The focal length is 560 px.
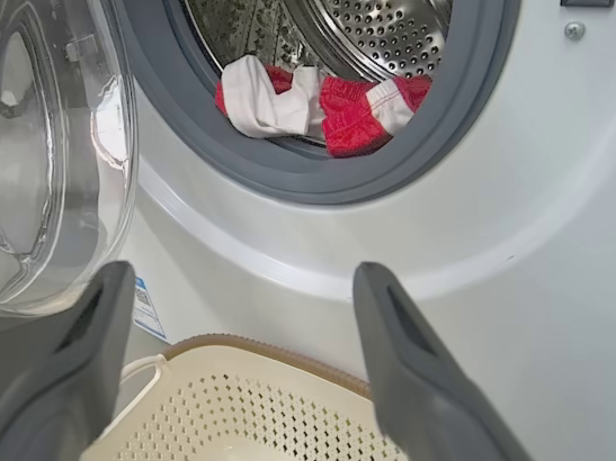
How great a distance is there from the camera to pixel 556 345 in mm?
376

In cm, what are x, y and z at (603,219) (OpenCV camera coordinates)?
(15.2, -0.6, 31.2)

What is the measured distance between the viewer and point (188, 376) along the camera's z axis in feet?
1.903

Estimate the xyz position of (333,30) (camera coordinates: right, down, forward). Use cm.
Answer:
(3.3, -25.2, 69.4)

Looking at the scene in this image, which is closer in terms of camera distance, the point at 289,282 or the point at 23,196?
the point at 23,196

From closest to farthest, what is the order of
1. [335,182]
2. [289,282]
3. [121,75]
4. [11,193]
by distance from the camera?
1. [11,193]
2. [121,75]
3. [335,182]
4. [289,282]

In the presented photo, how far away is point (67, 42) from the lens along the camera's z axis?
0.997ft

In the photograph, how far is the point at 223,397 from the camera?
601 mm

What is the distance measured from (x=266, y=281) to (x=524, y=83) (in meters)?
0.285

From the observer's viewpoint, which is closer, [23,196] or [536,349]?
[23,196]

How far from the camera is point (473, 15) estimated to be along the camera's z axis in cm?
30.0

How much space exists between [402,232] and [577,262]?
4.68 inches

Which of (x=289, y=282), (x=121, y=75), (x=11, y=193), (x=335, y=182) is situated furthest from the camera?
(x=289, y=282)

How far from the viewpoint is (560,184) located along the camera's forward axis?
1.066 ft

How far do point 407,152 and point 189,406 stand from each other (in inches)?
14.65

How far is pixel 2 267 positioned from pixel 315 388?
343 mm

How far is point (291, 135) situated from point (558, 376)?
27.2 centimetres

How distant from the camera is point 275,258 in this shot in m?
0.515

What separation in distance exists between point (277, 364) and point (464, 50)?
350mm

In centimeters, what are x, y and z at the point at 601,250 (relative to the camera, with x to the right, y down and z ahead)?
(15.5, 1.0, 32.2)

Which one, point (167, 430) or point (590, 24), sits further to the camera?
point (167, 430)

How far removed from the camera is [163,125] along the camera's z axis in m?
0.509

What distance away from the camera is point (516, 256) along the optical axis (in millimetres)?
355
